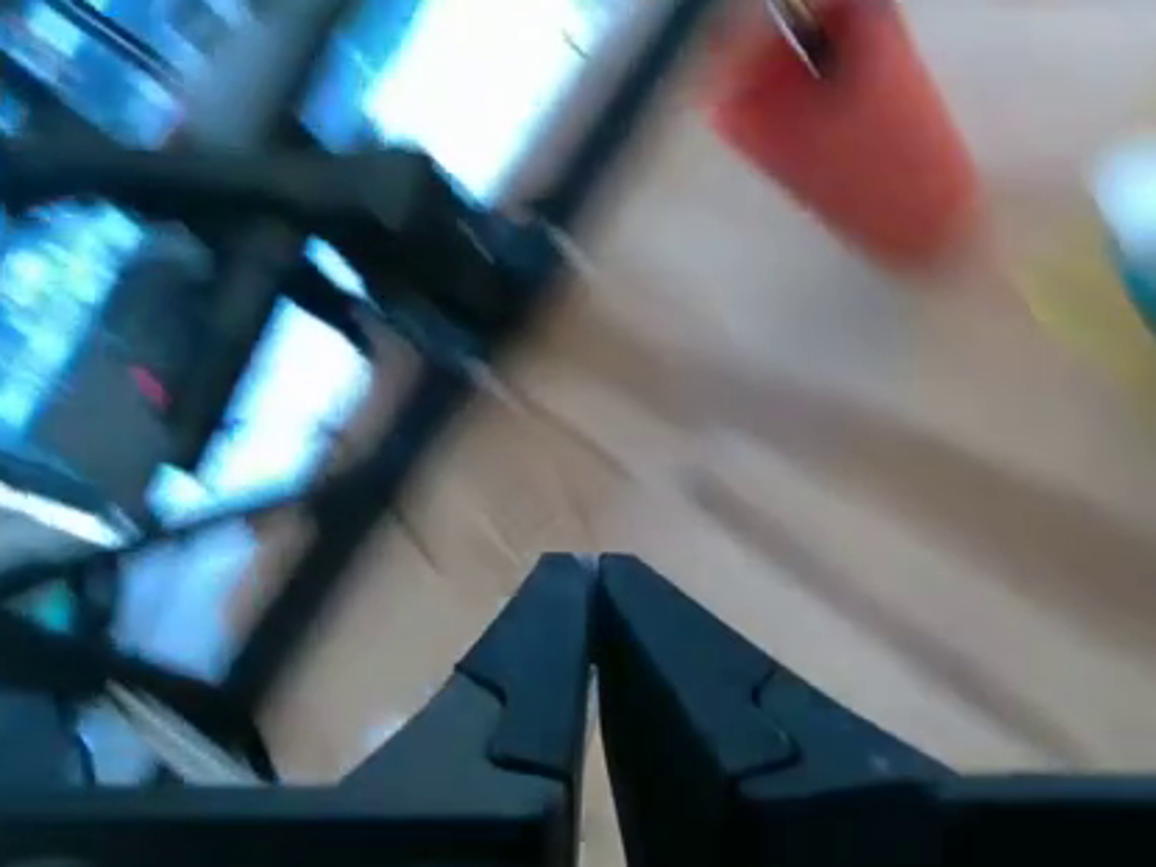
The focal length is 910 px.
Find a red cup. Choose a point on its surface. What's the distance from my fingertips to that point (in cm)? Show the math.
Where the fingertips would meet: pixel (601, 581), depth: about 10.9 cm
Red cup: pixel (839, 124), depth: about 34.6 cm
Forward = object depth - fingertip depth = 34.6 - 10.9 = 23.7 cm
Right of the fingertips: about 11.4 cm
Down from the fingertips: about -13.5 cm
Straight-line distance = sqrt(forward^2 + right^2 + down^2) = sqrt(23.7^2 + 11.4^2 + (-13.5)^2) = 29.6 cm
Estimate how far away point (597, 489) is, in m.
0.514
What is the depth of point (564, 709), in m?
0.066
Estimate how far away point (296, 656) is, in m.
0.665
